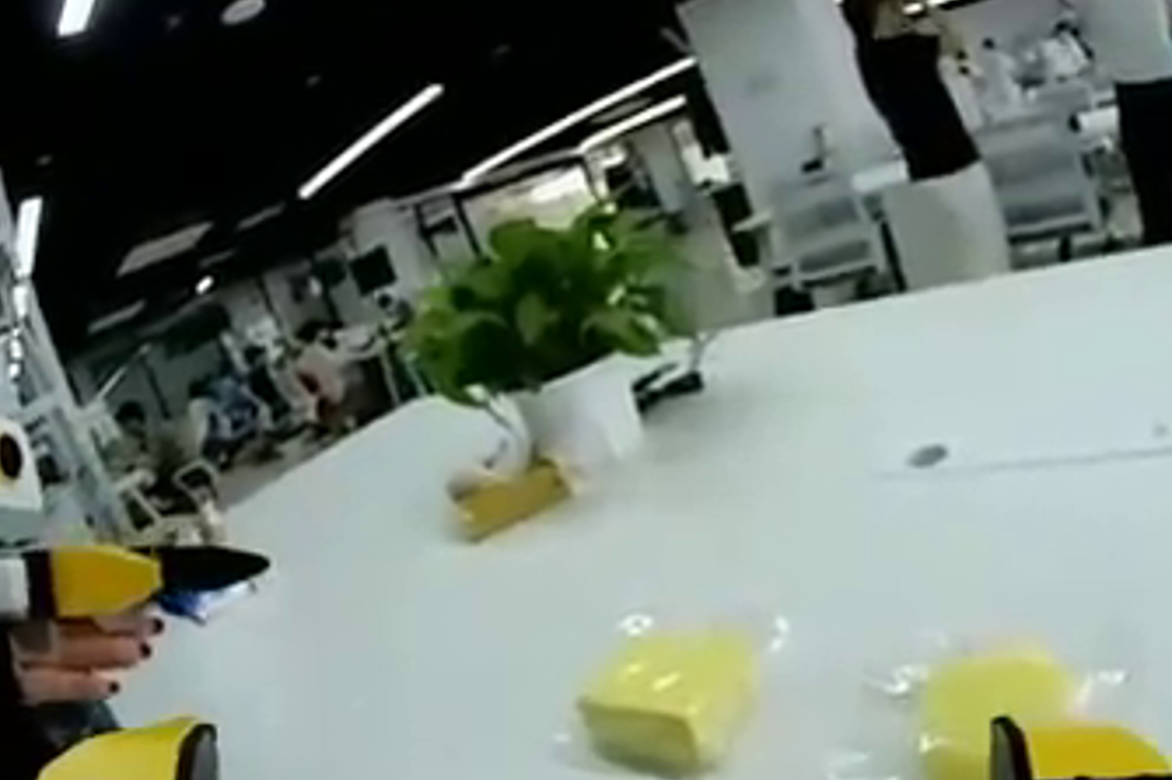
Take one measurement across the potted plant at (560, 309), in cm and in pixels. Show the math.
Physical size ≈ 29.4 cm
Edge pixels: (507, 416), (612, 207)
Size in pixels = √((612 - 507)² + (416 - 207)²) = 234 px
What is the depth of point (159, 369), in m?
5.205
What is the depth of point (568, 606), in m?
0.615
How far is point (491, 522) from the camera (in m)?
0.846
